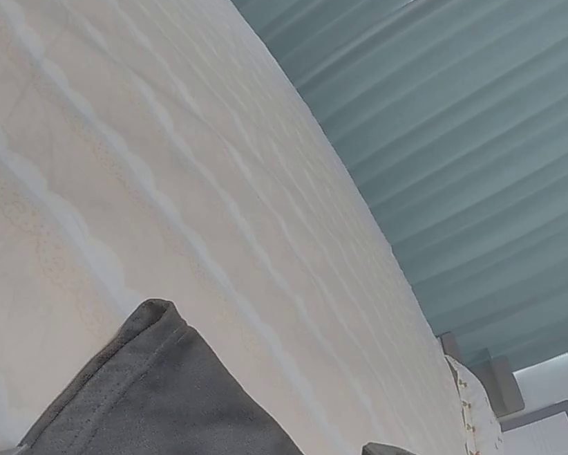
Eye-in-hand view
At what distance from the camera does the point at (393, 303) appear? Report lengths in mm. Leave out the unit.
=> 770
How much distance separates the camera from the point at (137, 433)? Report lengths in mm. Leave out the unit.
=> 118
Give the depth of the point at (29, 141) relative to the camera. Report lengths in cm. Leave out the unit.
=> 14
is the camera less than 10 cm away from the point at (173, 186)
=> No.
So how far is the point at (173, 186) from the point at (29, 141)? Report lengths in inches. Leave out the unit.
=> 4
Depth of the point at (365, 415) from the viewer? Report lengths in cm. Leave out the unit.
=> 35
